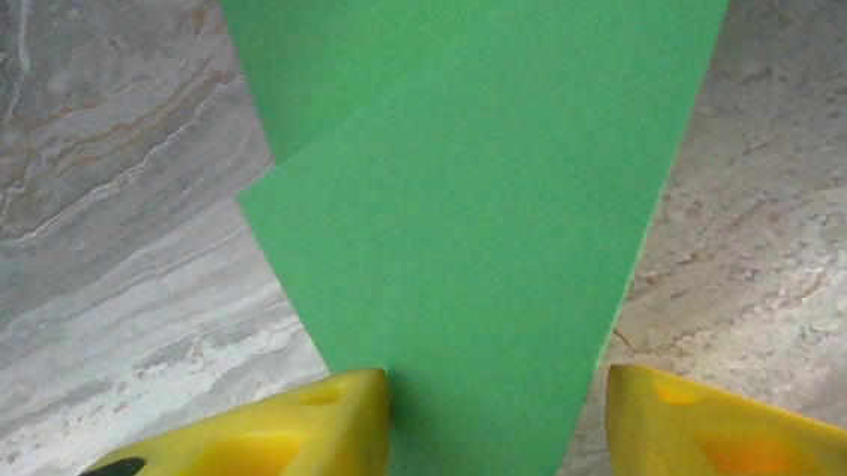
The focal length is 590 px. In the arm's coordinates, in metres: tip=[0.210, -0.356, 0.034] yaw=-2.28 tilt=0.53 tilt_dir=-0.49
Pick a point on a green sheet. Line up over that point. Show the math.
Green sheet: pixel (473, 6)
Where the gripper would land: (494, 399)
Error right in the picture ~ -0.004 m
Error up in the picture ~ 0.066 m
Picture right, in the arm's axes = (cos(yaw), sin(yaw)) = (cos(-2.28), sin(-2.28)) = (-0.651, -0.759)
Picture up, in the arm's axes = (-sin(yaw), cos(yaw)) = (0.759, -0.651)
Move = error right * picture right + error up * picture up = -0.004 * (-0.651, -0.759) + 0.066 * (0.759, -0.651) = (0.053, -0.040) m
Goal = tip + move = (0.210, -0.356) + (0.053, -0.040) = (0.263, -0.396) m
Distance to move = sqrt(0.053**2 + (-0.040)**2) = 0.066 m
Lined up before moving (within 0.02 m)? 0.066 >= 0.02, so no
